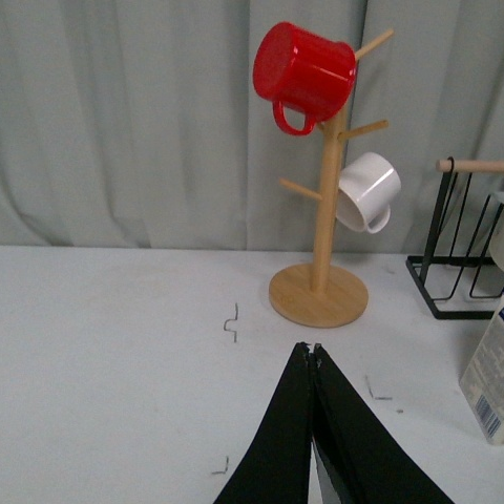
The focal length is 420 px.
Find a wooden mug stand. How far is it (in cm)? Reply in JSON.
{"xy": [317, 294], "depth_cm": 52.6}
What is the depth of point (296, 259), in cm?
62.4
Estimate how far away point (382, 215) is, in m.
0.516
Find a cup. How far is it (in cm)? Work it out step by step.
Location: (369, 183)
Opposite edges: (352, 229), (380, 156)
Apparent size = sqrt((380 - 352)^2 + (229 - 156)^2) = 78 px
Actual size: about 8.9 cm
Depth = focal length * actual size / apparent size = 420 * 8.9 / 78 = 47.9 cm
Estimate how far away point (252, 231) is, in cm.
60.9
